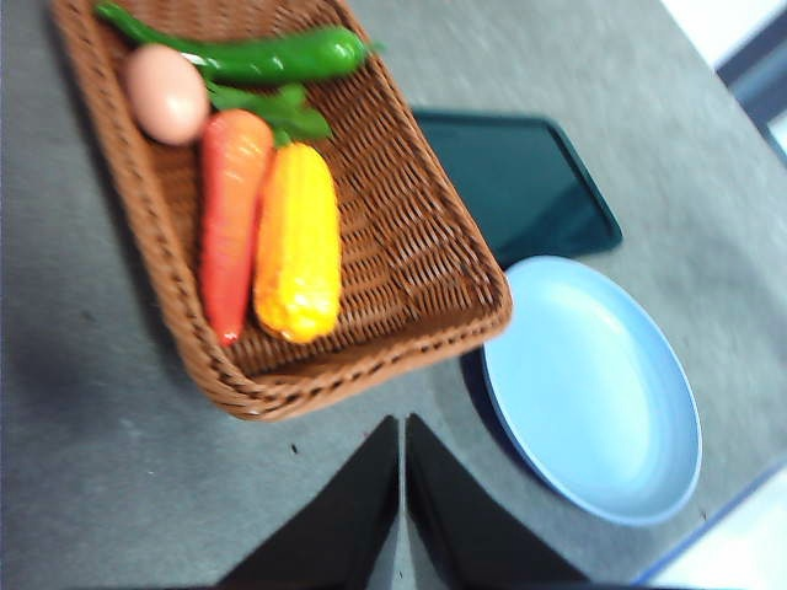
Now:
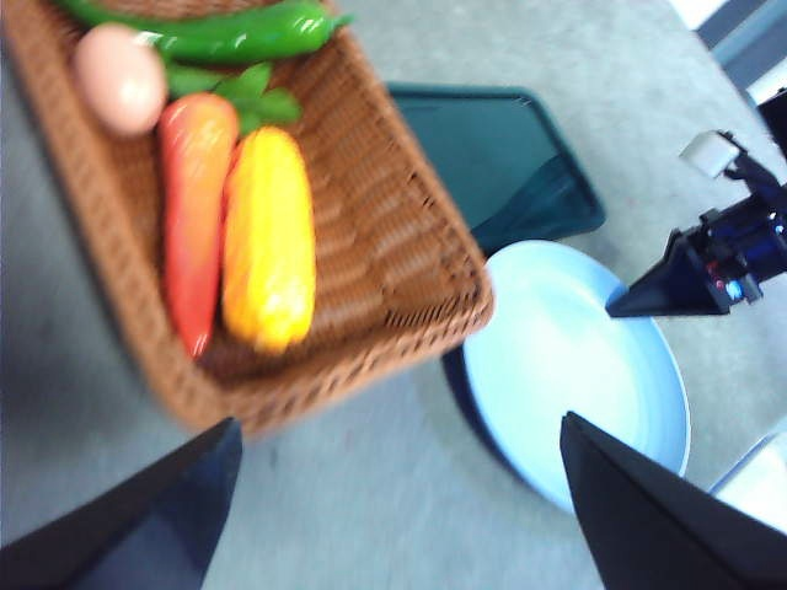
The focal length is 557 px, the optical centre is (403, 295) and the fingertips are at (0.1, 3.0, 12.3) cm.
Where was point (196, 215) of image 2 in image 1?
[231, 218]
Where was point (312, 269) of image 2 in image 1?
[338, 273]
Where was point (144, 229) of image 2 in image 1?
[183, 230]
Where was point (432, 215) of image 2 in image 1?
[451, 228]
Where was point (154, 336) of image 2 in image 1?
[189, 325]
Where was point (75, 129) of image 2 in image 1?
[125, 135]
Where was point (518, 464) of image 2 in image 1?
[535, 465]
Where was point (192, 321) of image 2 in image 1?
[225, 313]
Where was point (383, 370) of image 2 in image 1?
[403, 366]
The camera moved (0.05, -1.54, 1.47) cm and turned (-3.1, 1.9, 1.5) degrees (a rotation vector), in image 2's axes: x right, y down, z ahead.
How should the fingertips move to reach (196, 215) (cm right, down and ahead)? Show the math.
Same point in image 1: (231, 218)
Lens distortion: small
Corrected for the turn = (231, 218) rotated by (3.1, -1.9, -1.5) degrees = (207, 191)
Parallax in y = 191 − 215 = -24 px
Pixels from centre = 191 − 295 = -104 px
Depth = (focal length × move down − pixels from centre × move ahead) ÷ parallax = (557 × (-1.54) − (-104) × 1.47) ÷ (-24) = (-857.78 − (-152.88)) ÷ (-24) = -704.9 ÷ (-24) = 29.4 cm
Right of the camera = (x − centre x) × depth ÷ focal length = (196 − 403) × 29.4 ÷ 557 = -10.9 cm
Down from the camera = (y − centre y) × depth ÷ focal length = (215 − 295) × 29.4 ÷ 557 = -4.2 cm
Offset = (right, down, depth) − fingertips = (-10.9, -4.2, 29.4) − (0.1, 3.0, 12.3) = (-11.0, -7.2, 17.1) cm
Between the fingers? no
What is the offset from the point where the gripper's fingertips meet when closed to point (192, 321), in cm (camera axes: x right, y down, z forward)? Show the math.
Same point in image 1: (225, 313)
Lens distortion: small
Corrected for the turn = (225, 313) rotated by (3.1, -1.9, -1.5) degrees = (205, 288)
Parallax in y = 288 − 321 = -33 px
Pixels from centre = 288 − 295 = -7 px
Depth = (focal length × move down − pixels from centre × move ahead) ÷ parallax = (557 × (-1.54) − (-7) × 1.47) ÷ (-33) = (-857.78 − (-10.29)) ÷ (-33) = -847.49 ÷ (-33) = 25.7 cm
Right of the camera = (x − centre x) × depth ÷ focal length = (192 − 403) × 25.7 ÷ 557 = -9.7 cm
Down from the camera = (y − centre y) × depth ÷ focal length = (321 − 295) × 25.7 ÷ 557 = 1.2 cm
Offset = (right, down, depth) − fingertips = (-9.7, 1.2, 25.7) − (0.1, 3.0, 12.3) = (-9.8, -1.8, 13.4) cm
Between the fingers? no
